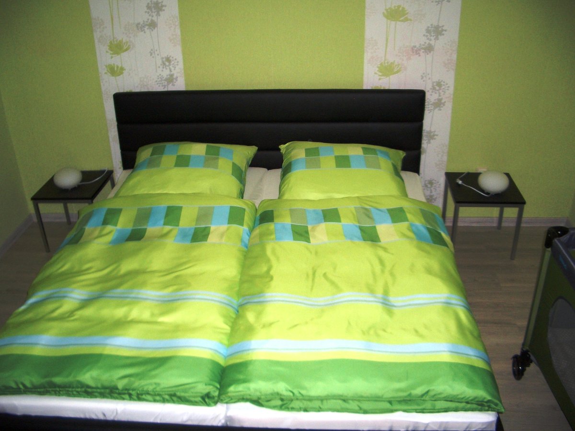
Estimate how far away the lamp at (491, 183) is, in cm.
331.5
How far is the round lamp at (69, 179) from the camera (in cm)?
352.0
